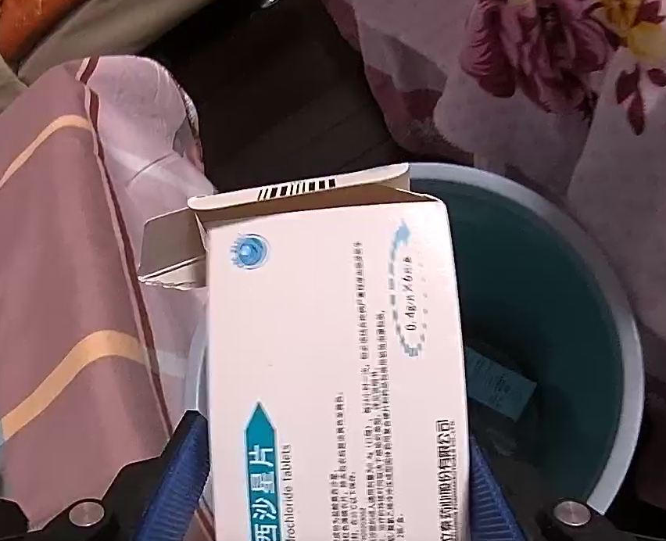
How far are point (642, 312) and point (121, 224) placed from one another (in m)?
0.317

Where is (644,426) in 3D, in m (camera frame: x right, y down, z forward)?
(0.335, 0.161, 0.417)

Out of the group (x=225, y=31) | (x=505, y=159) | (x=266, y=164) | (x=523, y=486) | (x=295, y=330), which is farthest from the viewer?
(x=225, y=31)

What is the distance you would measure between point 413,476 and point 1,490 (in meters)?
0.257

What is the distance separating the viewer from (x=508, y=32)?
0.208m

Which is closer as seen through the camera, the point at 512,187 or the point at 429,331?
the point at 429,331

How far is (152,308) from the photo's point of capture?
0.287 metres

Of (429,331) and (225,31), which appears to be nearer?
(429,331)

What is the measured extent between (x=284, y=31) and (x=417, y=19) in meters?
0.890

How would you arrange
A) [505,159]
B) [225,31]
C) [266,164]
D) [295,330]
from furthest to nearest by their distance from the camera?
[225,31] → [266,164] → [505,159] → [295,330]

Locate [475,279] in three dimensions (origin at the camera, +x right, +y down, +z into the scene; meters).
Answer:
(0.100, 0.006, 0.326)

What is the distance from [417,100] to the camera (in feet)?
1.534

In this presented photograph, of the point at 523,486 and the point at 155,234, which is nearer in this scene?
the point at 523,486

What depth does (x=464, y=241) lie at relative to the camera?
0.962 feet

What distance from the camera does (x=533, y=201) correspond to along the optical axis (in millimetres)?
231

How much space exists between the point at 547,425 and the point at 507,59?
0.935ft

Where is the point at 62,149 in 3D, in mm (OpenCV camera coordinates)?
(-201, -93, 310)

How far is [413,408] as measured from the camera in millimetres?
101

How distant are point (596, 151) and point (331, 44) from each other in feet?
3.137

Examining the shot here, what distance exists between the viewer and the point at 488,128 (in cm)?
27.7

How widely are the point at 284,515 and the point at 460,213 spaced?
0.212 metres

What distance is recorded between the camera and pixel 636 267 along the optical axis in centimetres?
19.3

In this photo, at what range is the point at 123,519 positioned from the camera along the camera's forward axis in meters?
0.072
